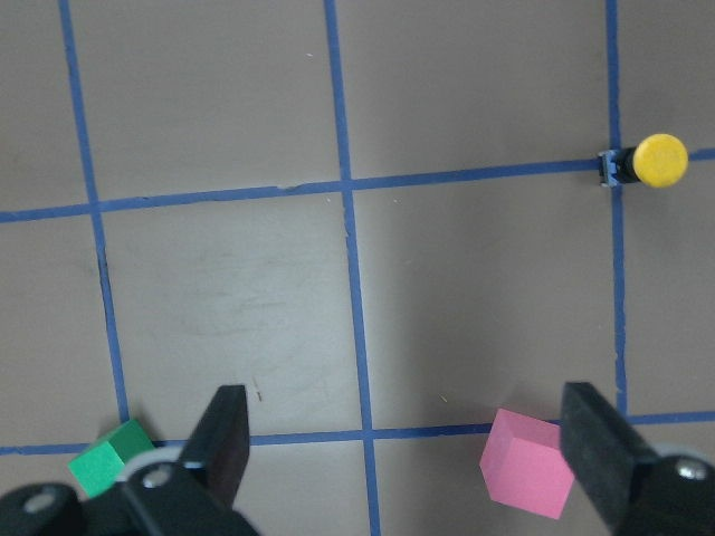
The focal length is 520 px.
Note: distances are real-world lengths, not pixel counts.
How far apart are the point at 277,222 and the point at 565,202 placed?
0.257 metres

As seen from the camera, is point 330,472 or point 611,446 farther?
point 330,472

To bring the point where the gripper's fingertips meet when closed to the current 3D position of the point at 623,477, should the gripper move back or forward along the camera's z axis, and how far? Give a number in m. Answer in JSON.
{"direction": "back", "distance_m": 0.051}

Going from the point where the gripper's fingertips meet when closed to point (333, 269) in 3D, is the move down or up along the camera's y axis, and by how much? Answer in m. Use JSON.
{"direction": "up", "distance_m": 0.035}

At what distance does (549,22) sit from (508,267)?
21.1 centimetres

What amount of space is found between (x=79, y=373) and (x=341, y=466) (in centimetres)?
26.8

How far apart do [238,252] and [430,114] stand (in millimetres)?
212

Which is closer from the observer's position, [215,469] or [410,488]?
[215,469]

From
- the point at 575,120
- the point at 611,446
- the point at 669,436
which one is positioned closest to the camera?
the point at 611,446

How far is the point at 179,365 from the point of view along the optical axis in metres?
0.497

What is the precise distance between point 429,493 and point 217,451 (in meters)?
0.434

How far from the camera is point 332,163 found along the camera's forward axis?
0.465 metres

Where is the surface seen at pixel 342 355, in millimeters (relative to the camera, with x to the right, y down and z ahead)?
(-23, 84, 488)

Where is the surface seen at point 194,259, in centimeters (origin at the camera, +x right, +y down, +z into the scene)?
(-15.9, -0.6, 48.3)

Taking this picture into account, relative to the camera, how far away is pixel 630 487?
0.105 metres

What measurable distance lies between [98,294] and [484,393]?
37.3cm

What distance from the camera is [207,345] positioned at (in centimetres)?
49.3

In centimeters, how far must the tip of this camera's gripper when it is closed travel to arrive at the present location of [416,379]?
33.6

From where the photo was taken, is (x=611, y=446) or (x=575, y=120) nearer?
(x=611, y=446)

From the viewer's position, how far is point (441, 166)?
1.511 ft

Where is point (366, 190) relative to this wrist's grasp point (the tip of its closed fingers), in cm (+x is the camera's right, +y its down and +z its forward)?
(-1.1, -10.6, 30.7)

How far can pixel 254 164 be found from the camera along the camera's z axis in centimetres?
46.9

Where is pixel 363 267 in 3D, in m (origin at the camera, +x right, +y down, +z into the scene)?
(-0.003, 0.001, 0.476)

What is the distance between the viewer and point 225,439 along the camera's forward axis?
4.78 inches

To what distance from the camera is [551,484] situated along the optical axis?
0.426m

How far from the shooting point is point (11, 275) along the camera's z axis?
0.494m

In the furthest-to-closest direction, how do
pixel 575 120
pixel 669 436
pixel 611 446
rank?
pixel 669 436 > pixel 575 120 > pixel 611 446
